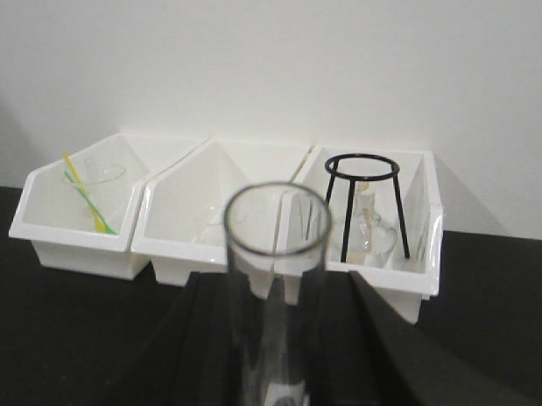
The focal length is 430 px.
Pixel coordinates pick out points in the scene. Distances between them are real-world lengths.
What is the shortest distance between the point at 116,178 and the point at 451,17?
17.68 inches

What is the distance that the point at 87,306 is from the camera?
18.64 inches

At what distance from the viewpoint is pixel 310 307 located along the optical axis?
0.300 ft

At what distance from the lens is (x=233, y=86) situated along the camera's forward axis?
61.0 centimetres

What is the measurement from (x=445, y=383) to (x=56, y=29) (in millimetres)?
736

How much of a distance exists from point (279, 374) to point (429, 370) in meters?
0.03

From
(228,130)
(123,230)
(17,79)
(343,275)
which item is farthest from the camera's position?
(17,79)

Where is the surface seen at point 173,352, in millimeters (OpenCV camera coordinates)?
(-18, 28, 82)

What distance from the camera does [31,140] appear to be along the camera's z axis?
74.3 cm

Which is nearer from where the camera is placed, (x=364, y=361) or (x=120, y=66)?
(x=364, y=361)

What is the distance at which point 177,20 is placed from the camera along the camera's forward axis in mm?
593

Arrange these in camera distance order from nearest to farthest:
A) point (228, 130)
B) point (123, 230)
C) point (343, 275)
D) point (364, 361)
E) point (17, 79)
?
1. point (364, 361)
2. point (343, 275)
3. point (123, 230)
4. point (228, 130)
5. point (17, 79)

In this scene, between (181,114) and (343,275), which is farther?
(181,114)

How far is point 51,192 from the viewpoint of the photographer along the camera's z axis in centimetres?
54.1

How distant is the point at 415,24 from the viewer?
51.9cm

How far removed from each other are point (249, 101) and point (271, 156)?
8.4cm

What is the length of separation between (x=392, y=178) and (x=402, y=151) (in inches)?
3.93

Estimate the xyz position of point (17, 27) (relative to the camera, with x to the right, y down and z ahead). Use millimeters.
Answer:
(-392, -272, 664)

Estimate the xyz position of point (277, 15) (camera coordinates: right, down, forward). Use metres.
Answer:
(0.008, -0.245, 0.556)

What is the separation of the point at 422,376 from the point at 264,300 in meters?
0.03

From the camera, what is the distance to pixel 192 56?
60.9 centimetres

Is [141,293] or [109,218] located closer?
[141,293]

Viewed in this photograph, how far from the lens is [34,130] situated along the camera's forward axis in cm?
73.3
